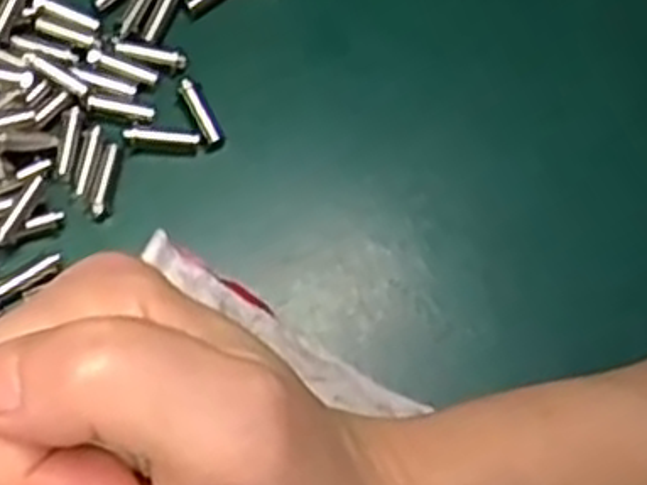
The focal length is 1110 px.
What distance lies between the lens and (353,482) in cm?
19.6

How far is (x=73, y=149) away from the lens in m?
0.297

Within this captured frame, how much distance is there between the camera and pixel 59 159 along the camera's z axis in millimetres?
296

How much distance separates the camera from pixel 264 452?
17.3cm

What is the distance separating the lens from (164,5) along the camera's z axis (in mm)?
314

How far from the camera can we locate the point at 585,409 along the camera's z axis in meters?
0.234

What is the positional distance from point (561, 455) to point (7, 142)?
0.156m

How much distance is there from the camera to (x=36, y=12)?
30.9 cm

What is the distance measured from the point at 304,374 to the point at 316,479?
3.82 inches

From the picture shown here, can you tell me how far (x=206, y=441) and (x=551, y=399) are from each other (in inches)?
3.47

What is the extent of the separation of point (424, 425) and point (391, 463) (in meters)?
0.014

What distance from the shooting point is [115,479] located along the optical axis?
0.184 metres

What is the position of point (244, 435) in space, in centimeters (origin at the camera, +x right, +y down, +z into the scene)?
(-1.3, 2.9, 17.2)

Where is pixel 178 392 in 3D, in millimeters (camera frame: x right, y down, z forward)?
(-23, 23, 169)

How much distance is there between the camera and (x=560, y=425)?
0.232m

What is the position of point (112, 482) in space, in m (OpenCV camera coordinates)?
(-0.035, 0.040, 0.183)
